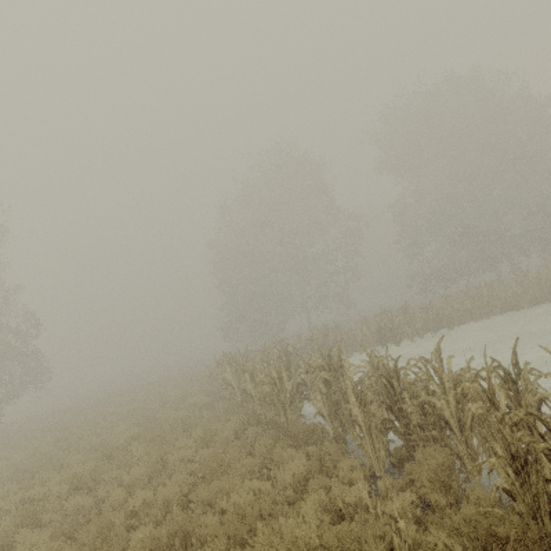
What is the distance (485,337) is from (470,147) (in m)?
20.3

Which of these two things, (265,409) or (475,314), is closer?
(265,409)

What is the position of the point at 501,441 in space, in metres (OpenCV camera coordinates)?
(2.47, 1.84, 5.33)

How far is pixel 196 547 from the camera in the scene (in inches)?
229

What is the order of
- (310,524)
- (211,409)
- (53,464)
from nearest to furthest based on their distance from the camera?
(310,524)
(53,464)
(211,409)

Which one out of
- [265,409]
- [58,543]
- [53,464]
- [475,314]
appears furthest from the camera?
[475,314]

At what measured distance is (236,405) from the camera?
45.4ft

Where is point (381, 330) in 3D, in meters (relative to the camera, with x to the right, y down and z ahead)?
(5.27, 2.80, 23.59)

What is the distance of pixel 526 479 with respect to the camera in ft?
14.4

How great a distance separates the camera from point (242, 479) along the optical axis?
22.8 ft

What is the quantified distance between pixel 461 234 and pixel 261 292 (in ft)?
56.2

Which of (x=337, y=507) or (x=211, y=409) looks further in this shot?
(x=211, y=409)

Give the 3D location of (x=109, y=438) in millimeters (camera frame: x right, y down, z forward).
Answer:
(-5414, 5284, 13877)

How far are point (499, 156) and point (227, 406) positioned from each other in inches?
1186

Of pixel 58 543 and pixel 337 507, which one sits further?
pixel 58 543

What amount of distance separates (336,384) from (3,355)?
25.1 meters

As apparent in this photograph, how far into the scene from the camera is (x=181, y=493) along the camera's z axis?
7.30 m
